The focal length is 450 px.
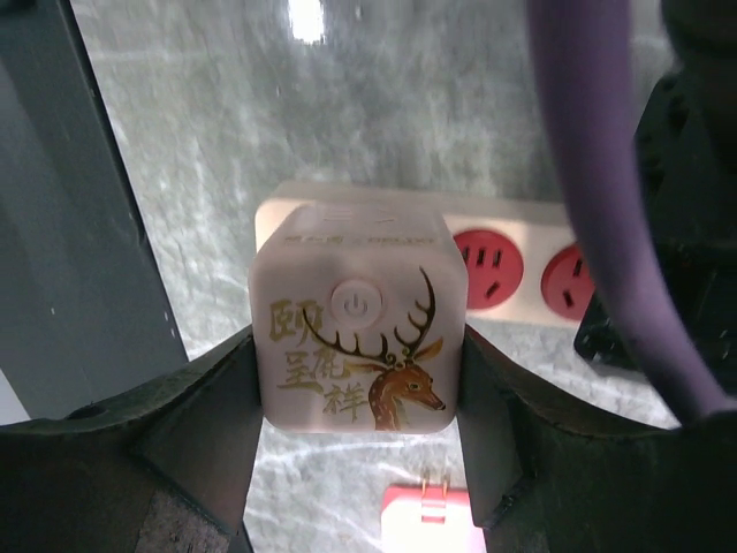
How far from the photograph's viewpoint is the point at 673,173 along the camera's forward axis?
112 millimetres

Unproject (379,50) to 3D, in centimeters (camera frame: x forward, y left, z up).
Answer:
(17.9, -0.1, 8.9)

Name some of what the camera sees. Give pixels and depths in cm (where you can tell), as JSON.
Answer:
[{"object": "purple cable", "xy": [599, 172]}, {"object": "beige power strip", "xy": [507, 230], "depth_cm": 17.6}, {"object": "white cube plug", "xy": [346, 380], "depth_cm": 12.1}]

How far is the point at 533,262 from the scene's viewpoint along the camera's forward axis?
18.2cm

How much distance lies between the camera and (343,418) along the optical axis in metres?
0.125

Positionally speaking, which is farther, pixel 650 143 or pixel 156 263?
pixel 156 263

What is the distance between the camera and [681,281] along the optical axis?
111 millimetres

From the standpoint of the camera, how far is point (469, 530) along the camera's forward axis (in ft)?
0.916

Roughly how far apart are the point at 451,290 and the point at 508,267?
75 millimetres

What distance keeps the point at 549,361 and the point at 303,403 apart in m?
0.159

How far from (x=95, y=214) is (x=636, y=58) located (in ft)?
0.821

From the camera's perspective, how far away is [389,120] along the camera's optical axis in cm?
19.1

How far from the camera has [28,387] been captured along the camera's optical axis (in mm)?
279

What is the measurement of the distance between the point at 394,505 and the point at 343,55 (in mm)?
253

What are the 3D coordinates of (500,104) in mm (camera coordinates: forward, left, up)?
(184, -50, 69)

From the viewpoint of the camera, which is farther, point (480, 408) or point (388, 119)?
point (388, 119)

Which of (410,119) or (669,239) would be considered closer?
(669,239)

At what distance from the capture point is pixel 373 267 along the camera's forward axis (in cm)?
11.2
